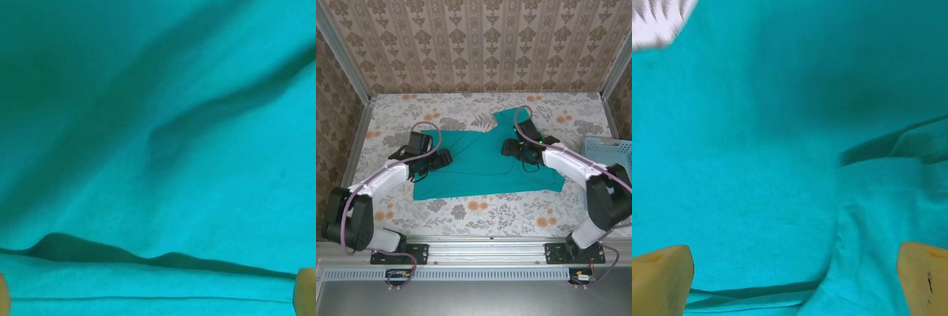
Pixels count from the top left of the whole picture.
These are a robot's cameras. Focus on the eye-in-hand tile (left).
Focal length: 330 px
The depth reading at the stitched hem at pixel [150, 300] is 7 inches.
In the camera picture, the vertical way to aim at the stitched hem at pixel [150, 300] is down.
